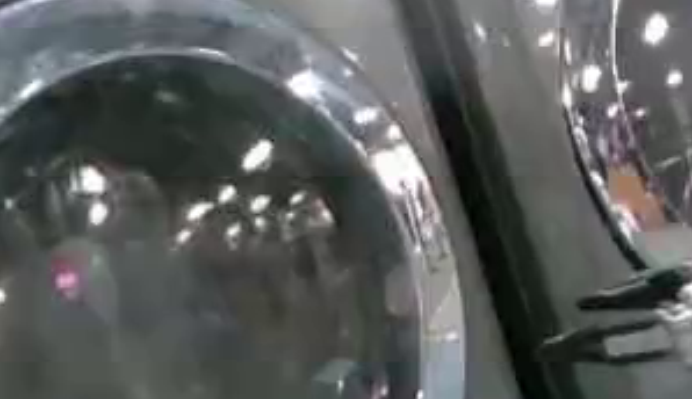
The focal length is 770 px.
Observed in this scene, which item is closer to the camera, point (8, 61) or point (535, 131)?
point (8, 61)

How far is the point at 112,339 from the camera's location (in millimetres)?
575

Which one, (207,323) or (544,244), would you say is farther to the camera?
(544,244)

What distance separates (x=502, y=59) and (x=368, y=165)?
0.812ft

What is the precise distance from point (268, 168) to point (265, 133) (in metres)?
0.03

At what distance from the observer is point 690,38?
106.3 cm

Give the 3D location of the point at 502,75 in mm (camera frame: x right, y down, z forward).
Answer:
(156, -126, 856)

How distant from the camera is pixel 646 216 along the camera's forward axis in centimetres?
93.6

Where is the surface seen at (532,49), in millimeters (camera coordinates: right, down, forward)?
(188, -154, 871)

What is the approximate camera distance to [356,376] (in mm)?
680

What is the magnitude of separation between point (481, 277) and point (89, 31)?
1.537 ft

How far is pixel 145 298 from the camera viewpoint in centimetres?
59.7

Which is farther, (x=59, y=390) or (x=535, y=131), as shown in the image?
(x=535, y=131)

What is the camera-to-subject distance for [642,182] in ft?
3.11

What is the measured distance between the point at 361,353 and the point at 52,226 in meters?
0.29

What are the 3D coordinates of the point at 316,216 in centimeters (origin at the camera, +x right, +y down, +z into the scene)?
(-2.8, 1.6, 69.4)

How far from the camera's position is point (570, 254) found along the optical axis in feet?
2.83

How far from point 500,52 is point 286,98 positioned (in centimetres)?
29.3

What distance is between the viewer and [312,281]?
0.68 metres

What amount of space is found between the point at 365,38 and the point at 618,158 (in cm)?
35.4

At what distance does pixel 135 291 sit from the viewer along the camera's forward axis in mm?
594
